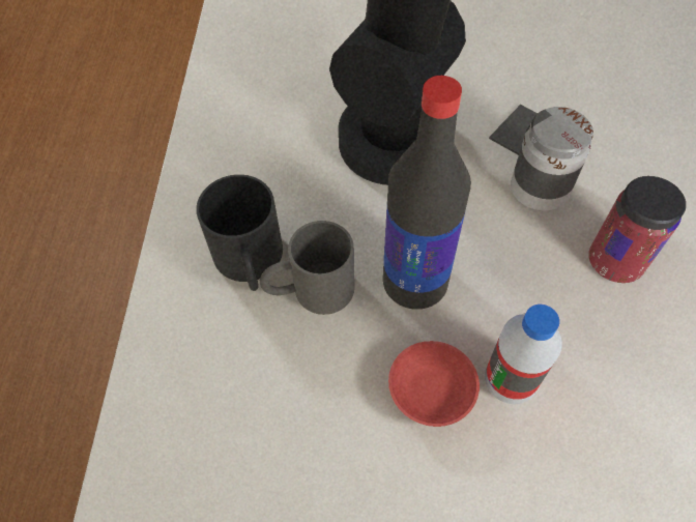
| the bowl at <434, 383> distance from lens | 0.709 m |
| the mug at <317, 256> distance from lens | 0.773 m |
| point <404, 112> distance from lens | 0.732 m |
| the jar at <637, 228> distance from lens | 0.685 m |
